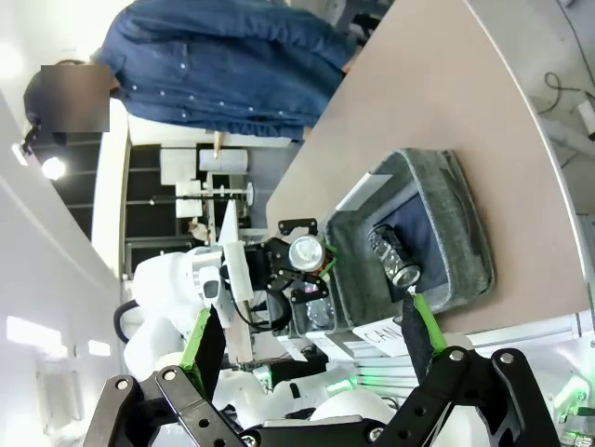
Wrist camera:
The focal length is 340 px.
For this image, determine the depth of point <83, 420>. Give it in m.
Roughly 2.675 meters
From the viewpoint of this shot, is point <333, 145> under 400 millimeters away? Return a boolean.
False
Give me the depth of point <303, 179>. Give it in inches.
Roughly 39.5 inches
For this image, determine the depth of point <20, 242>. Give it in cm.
Roughly 220.8 centimeters
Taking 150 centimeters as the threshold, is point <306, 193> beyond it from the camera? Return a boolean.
False
